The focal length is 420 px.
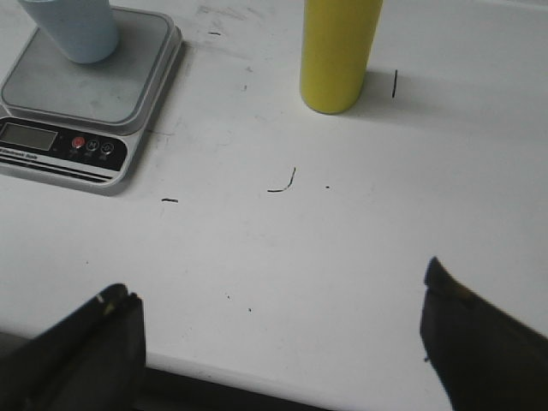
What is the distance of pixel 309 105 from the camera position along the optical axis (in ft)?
1.423

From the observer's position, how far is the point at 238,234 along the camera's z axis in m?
0.379

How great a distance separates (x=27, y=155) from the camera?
0.397 meters

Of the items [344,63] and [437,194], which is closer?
[344,63]

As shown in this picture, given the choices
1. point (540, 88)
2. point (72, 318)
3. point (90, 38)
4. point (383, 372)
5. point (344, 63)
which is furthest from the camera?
point (540, 88)

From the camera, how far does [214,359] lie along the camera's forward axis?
1.090ft

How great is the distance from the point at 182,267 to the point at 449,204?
0.808 ft

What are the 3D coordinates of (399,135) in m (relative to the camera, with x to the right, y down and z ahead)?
(0.128, -0.060, 0.421)

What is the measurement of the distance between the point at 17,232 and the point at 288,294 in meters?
0.251

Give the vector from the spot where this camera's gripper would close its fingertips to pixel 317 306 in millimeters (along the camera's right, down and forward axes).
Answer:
(35, 60, 232)

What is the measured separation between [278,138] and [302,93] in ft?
0.183

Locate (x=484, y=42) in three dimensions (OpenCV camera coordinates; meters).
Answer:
(0.238, -0.171, 0.475)

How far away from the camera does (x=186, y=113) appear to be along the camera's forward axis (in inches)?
17.28

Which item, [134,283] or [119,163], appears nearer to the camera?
[134,283]

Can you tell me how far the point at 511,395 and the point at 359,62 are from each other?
1.074 ft

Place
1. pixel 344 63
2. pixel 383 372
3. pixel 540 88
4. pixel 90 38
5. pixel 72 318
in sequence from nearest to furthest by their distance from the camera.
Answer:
pixel 72 318, pixel 383 372, pixel 344 63, pixel 90 38, pixel 540 88

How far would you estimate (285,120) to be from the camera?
0.432m

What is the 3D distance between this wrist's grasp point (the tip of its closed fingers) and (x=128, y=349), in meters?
0.041

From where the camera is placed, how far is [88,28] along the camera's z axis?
378 mm

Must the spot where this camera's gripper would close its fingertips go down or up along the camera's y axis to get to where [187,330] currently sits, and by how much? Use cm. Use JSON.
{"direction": "down", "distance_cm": 7.7}

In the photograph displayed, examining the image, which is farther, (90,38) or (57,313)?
(90,38)

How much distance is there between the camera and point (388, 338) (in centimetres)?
33.6

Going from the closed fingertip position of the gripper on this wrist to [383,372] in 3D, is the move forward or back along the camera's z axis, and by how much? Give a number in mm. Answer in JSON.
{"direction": "forward", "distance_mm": 209}

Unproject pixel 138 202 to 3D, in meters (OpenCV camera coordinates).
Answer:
(-0.124, 0.007, 0.395)

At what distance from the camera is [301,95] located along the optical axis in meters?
0.438

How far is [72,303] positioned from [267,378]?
0.568 ft

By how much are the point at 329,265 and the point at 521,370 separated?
0.963 feet
